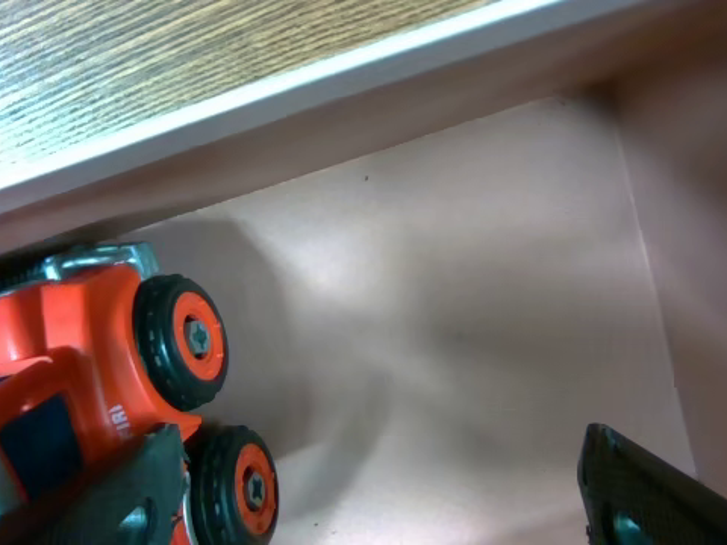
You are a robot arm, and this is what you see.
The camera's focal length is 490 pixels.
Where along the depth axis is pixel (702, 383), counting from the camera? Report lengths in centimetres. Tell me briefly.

Looking through the camera, pixel (702, 383) is about 13.9 centimetres away.

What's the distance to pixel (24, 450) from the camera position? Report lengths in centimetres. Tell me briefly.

From the lens, pixel (24, 450) is about 8.8 centimetres away.

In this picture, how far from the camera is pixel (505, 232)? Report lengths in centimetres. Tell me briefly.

Pixel (505, 232) has a depth from the camera of 14.1 centimetres.

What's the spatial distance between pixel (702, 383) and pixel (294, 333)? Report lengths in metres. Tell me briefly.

The estimated distance from pixel (294, 333) to pixel (702, 383) is 0.121 metres.

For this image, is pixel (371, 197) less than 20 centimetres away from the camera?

yes

